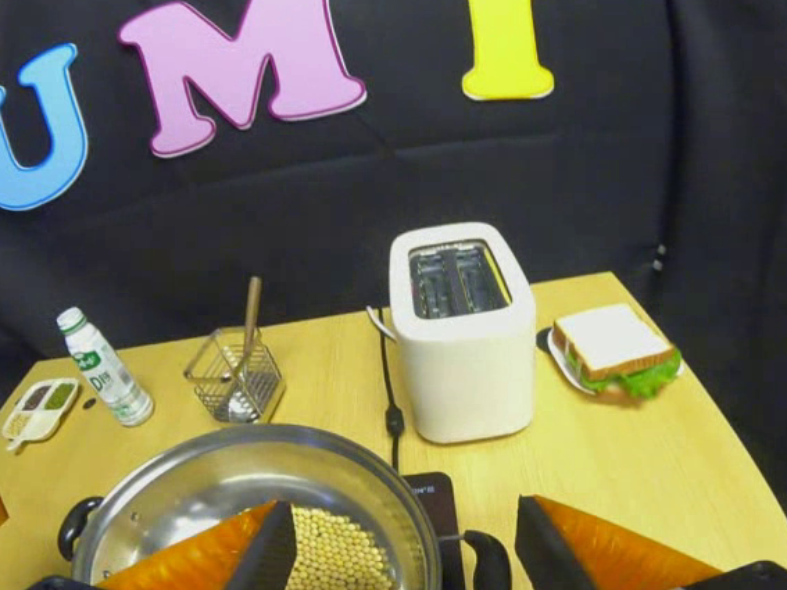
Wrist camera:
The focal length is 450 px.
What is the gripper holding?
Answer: The gripper isn't holding anything; its orange fingers are open.
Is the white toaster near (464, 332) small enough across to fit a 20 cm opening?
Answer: yes
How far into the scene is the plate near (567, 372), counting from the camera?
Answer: 49 cm
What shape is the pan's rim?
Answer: The pan's rim is round.
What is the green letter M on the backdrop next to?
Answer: The letter M is pink, not green, and it hangs between a blue U and a yellow letter.
